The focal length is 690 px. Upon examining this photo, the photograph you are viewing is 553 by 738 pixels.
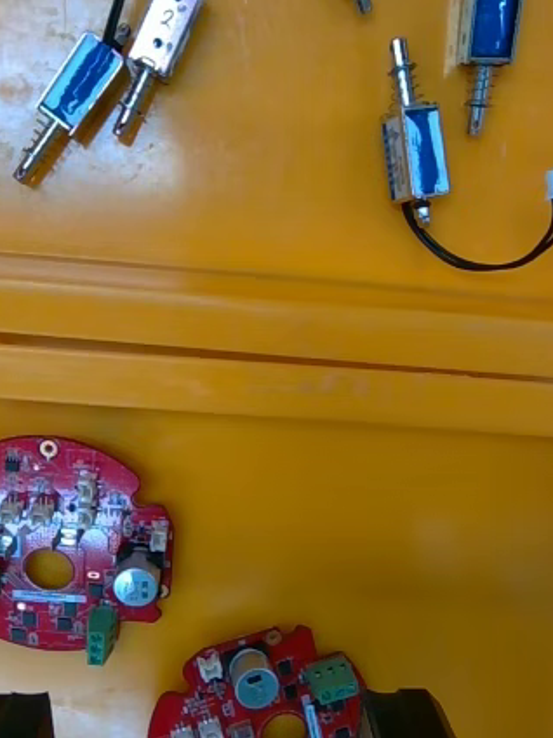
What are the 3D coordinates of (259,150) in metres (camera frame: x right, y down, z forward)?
(-0.006, -0.075, 0.238)

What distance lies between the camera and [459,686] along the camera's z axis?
10.85 inches

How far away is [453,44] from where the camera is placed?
0.24 meters

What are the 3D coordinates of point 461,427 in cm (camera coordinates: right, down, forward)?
(5.0, 1.6, 19.2)

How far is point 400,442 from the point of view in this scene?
258 millimetres

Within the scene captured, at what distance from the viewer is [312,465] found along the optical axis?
0.26 m

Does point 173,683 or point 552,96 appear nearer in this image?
point 552,96

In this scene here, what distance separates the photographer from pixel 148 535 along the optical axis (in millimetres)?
241

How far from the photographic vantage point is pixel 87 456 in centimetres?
23.4

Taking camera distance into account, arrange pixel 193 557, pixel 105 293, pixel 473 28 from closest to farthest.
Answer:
pixel 105 293 → pixel 473 28 → pixel 193 557

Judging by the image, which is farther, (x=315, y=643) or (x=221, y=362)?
(x=315, y=643)

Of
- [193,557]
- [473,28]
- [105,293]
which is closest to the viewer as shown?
[105,293]

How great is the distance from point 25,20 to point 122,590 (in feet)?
0.65

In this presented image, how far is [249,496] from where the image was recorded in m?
0.26

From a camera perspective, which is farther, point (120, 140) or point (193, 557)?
point (193, 557)

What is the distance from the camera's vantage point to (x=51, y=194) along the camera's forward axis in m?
0.23

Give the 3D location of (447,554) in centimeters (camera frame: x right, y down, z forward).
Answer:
(6.5, 7.1, 26.6)

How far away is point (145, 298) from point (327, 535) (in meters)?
0.13

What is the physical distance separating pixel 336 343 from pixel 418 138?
3.39 inches

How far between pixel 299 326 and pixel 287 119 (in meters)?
0.09

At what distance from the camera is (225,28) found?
231mm

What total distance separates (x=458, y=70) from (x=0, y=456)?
20.6 cm

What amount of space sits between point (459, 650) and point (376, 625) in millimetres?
35
